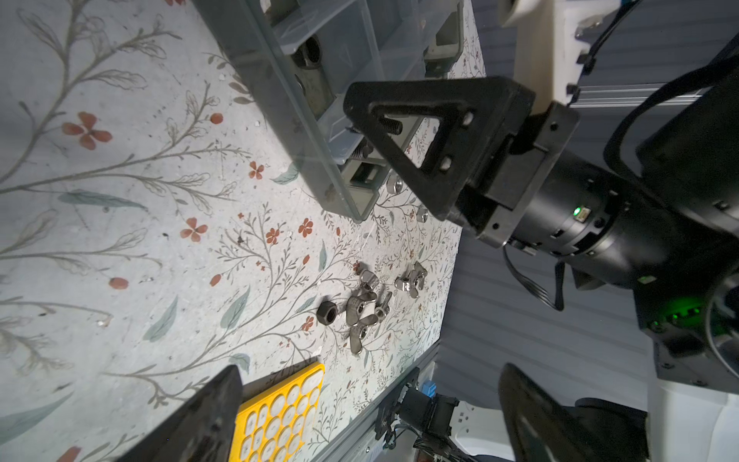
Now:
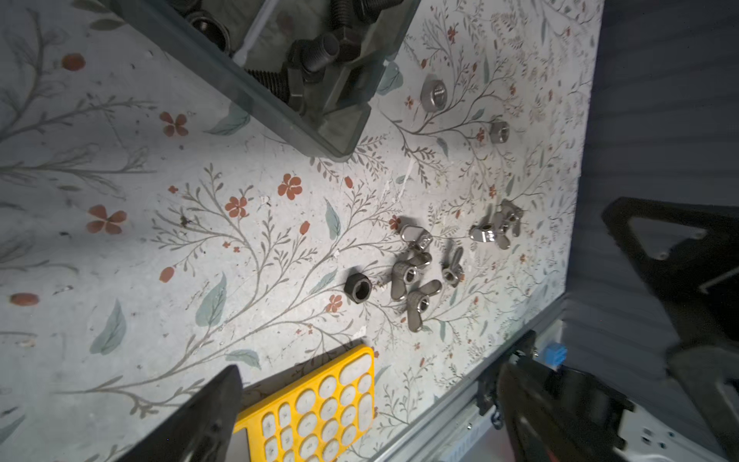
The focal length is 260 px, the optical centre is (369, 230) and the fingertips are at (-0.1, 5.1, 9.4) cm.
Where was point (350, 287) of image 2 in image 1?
[324, 311]
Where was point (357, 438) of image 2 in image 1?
[297, 449]
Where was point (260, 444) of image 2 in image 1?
[240, 441]
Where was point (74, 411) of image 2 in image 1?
[110, 394]
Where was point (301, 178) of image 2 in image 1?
[313, 223]
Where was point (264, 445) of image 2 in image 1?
[242, 443]
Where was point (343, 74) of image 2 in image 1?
[354, 161]
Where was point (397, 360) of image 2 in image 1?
[334, 380]
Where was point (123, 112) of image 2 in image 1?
[231, 156]
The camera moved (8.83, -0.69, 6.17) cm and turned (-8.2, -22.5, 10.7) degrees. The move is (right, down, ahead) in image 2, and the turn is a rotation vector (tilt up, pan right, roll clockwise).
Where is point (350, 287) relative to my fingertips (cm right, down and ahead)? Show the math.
Match in image 1: (324, 311)
Lens distortion: small
Without the rotation = (324, 311) rotated by (8.2, 22.5, -10.7) degrees = (439, 270)
Disparity in x = 439 - 350 = 89 px
Pixels from centre = 439 - 369 = 70 px
Depth = (focal length * move right - pixels from centre * move ahead) / disparity = (260 * 8.83 - 70 * 6.17) / 89 = (2295.8 - 431.9) / 89 = 1863.9 / 89 = 20.9 cm
Right of the camera ~ -1.6 cm
Down from the camera ~ 4.3 cm
From the fingertips = (right, down, depth) - fingertips = (-1.6, 4.3, 20.9) - (-0.1, 5.1, 9.4) = (-1.5, -0.8, 11.5) cm
Between the fingers? no
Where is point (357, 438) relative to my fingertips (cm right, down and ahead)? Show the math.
Match in image 1: (297, 449)
Lens distortion: small
Without the rotation = (297, 449) rotated by (8.2, 22.5, -10.7) degrees = (437, 391)
Disparity in x = 437 - 357 = 80 px
Pixels from centre = 437 - 369 = 68 px
Depth = (focal length * move right - pixels from centre * move ahead) / disparity = (260 * 8.83 - 68 * 6.17) / 80 = (2295.8 - 419.56) / 80 = 1876.24 / 80 = 23.5 cm
Right of the camera ~ -1.1 cm
Down from the camera ~ 17.6 cm
From the fingertips = (right, down, depth) - fingertips = (-1.1, 17.6, 23.5) - (-0.1, 5.1, 9.4) = (-1.0, 12.5, 14.1) cm
Between the fingers? no
